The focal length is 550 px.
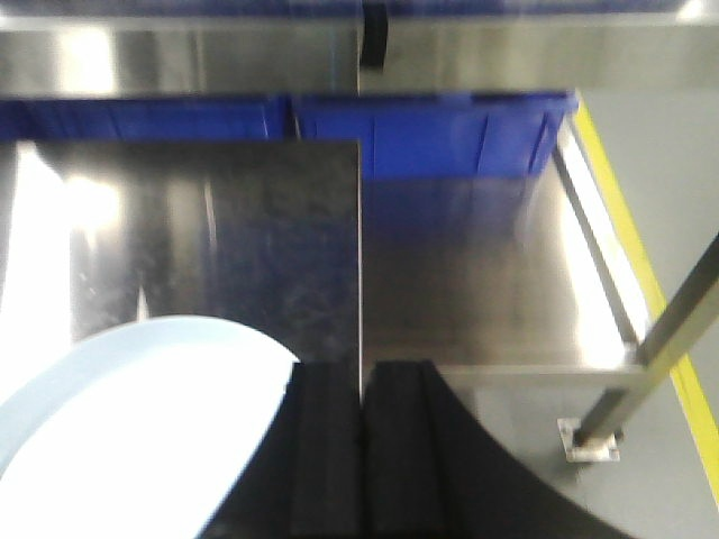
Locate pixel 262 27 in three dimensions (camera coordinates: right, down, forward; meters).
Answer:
(-0.073, -0.166, 0.415)

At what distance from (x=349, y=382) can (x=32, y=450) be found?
270 millimetres

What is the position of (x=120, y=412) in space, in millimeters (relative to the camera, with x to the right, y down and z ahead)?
(-132, 88, 310)

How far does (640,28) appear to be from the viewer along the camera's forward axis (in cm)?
40.4

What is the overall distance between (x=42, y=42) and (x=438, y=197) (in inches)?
29.81

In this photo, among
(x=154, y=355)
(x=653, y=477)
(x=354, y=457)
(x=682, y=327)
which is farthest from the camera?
(x=653, y=477)

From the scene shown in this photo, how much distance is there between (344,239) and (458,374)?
1.480 feet

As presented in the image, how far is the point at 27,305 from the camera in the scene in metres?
0.368

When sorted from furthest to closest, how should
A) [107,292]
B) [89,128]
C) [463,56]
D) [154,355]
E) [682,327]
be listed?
[89,128], [682,327], [463,56], [107,292], [154,355]

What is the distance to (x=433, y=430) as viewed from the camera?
9.2cm

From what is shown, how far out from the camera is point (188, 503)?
27.8 centimetres

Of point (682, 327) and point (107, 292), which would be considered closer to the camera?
point (107, 292)

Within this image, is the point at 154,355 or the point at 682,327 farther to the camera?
the point at 682,327

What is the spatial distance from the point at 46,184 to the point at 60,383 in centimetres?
20.4

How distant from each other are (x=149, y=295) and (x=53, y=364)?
0.246ft

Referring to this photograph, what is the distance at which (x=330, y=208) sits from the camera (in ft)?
1.392

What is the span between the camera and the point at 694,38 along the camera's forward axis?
1.340 feet

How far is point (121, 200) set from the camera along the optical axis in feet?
1.431

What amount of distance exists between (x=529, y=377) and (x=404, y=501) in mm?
767

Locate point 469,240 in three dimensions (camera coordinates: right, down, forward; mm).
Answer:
(190, -21, 986)

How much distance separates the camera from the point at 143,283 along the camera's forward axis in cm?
37.8

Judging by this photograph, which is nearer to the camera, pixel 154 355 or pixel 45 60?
pixel 154 355

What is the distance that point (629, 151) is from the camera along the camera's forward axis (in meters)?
1.669
